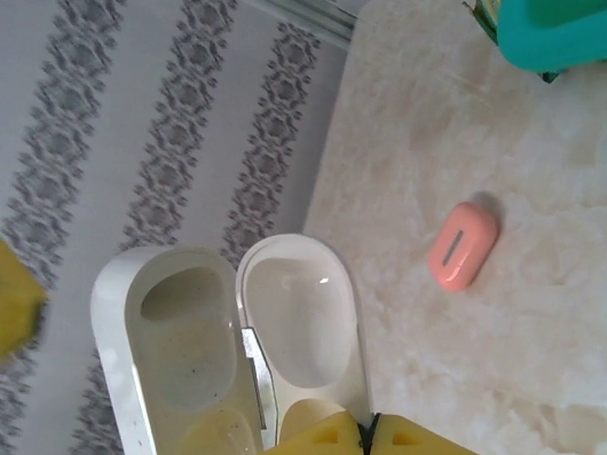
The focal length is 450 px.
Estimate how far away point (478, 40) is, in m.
0.37
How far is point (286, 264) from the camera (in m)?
0.09
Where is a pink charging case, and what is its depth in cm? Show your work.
Pixel: (470, 233)
Edges: (441, 285), (482, 209)
Apparent span = √((482 − 441)² + (285 − 209)²) = 86 px
Actual span ≈ 5.8 cm
Distance = focal length × actual span / apparent span = 450 × 5.8 / 86 = 30.3 cm
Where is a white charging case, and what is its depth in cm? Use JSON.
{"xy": [222, 361], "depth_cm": 9.5}
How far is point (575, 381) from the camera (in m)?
0.22
